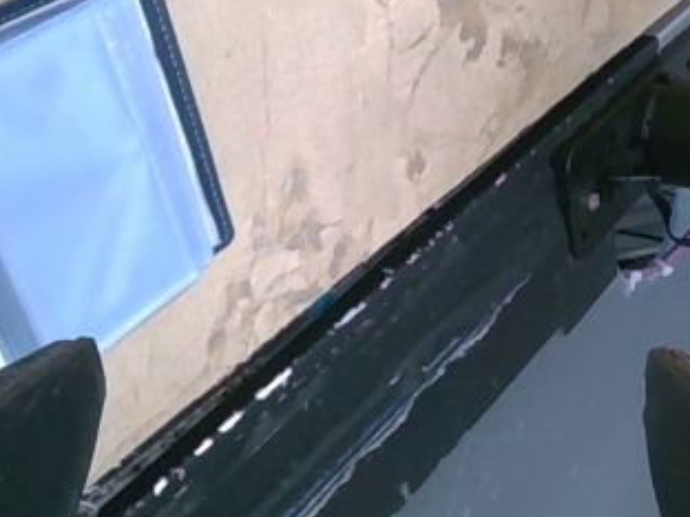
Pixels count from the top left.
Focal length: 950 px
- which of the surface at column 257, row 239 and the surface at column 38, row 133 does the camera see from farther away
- It's the surface at column 257, row 239.
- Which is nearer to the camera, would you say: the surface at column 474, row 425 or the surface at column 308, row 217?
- The surface at column 308, row 217 is nearer.
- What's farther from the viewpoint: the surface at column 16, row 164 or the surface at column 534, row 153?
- The surface at column 534, row 153 is further away.
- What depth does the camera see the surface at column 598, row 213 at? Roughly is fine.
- It's roughly 52 cm from the lens.
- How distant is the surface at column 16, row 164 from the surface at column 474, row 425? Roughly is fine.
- Around 29 cm, point to point.
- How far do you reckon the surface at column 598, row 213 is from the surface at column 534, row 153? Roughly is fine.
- Looks like 7 cm.
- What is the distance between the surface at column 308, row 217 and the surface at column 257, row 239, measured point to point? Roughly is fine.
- The distance is about 3 cm.
